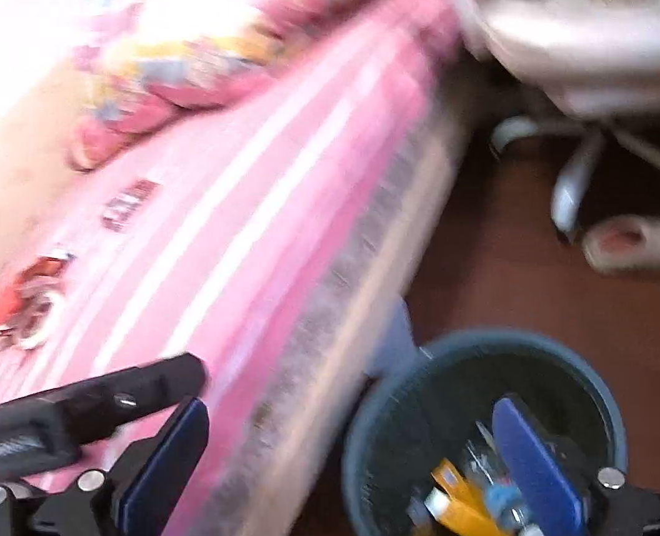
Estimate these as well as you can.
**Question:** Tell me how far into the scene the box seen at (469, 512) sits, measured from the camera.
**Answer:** Estimated at 0.414 meters.

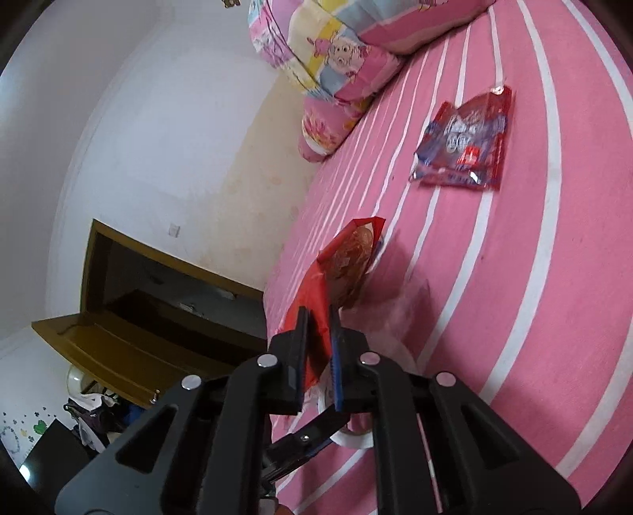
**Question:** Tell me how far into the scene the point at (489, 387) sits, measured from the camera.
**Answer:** Estimated at 0.090 meters.

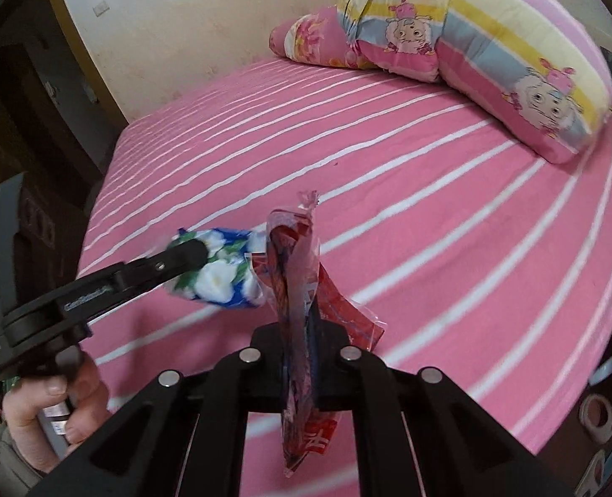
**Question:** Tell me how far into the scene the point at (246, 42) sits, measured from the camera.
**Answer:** Estimated at 1.145 meters.

